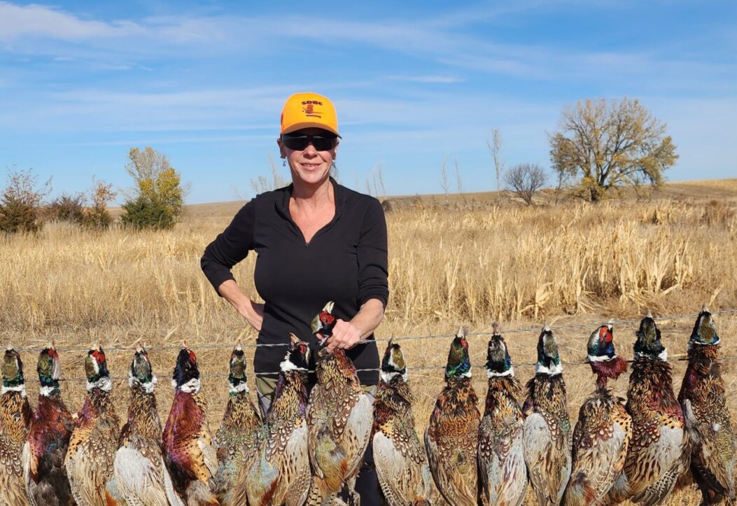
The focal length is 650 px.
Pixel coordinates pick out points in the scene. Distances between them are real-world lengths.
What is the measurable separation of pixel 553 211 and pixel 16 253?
1538 centimetres

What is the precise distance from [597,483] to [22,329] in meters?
8.48

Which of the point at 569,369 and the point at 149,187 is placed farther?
the point at 149,187

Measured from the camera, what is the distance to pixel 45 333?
859 centimetres

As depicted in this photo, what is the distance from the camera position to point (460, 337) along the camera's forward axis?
2.53m

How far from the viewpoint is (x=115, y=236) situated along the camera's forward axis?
18.1 meters

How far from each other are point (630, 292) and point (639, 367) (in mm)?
7792

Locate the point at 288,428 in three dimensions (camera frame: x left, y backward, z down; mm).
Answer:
(312, -2477, 674)

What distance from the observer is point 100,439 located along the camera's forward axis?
2.36m

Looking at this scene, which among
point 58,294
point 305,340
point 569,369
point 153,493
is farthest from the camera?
point 58,294

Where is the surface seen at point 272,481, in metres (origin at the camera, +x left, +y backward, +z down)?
(0.37, -2.47, 0.87)

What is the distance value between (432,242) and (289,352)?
1106 cm

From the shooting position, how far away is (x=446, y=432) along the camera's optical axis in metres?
2.61

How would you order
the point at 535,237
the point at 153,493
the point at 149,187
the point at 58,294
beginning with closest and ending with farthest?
the point at 153,493, the point at 58,294, the point at 535,237, the point at 149,187

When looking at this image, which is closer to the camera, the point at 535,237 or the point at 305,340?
the point at 305,340

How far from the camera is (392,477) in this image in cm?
255

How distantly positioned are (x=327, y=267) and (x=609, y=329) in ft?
3.99

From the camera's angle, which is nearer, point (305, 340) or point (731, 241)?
point (305, 340)

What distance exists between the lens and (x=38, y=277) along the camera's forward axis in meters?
10.4

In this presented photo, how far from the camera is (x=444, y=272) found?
9.80 meters

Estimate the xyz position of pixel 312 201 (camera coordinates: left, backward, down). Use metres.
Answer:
(0.28, -3.17, -0.25)

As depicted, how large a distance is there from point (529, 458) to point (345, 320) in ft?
3.42

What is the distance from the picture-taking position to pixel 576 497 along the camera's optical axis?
2.61 m
